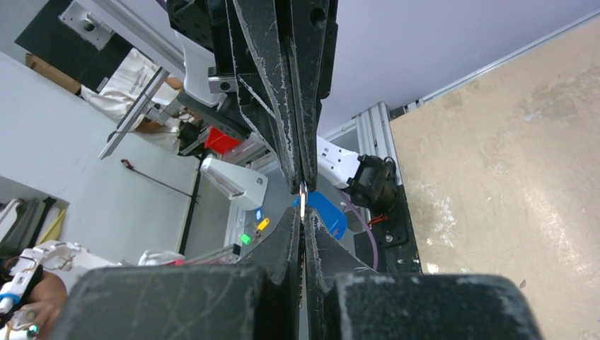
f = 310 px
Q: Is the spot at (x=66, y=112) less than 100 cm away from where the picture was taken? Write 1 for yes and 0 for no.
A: 0
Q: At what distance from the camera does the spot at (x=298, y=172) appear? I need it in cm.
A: 14.3 cm.
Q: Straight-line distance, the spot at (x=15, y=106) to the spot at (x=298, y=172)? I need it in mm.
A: Roughly 2837 mm.
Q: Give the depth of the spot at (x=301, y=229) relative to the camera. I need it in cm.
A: 11.3 cm.
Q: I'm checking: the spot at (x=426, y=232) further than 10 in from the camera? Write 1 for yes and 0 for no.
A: 1
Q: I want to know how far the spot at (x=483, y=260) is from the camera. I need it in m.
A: Roughly 0.495 m from the viewpoint.
